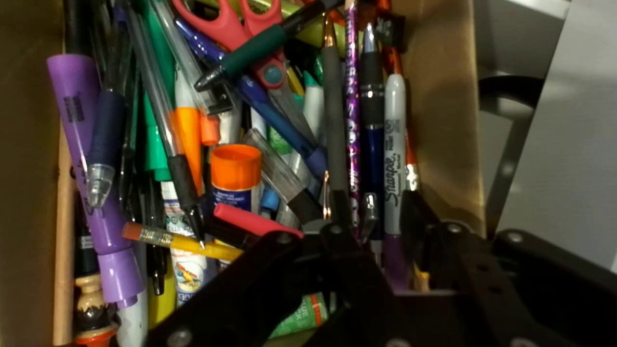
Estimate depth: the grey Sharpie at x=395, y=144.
7.3 in.
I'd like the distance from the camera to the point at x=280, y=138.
8.3 in.
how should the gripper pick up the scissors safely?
by the handles, blades kept closed
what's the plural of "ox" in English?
The plural of "ox" is "oxen".
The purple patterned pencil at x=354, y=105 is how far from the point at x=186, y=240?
4.3 in.
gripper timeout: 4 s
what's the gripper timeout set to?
The gripper timeout is 4 s.
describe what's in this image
A dark gripper reaches over a brown box packed with pens, markers, pencils, a glue stick and red-handled scissors.
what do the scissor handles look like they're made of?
red plastic
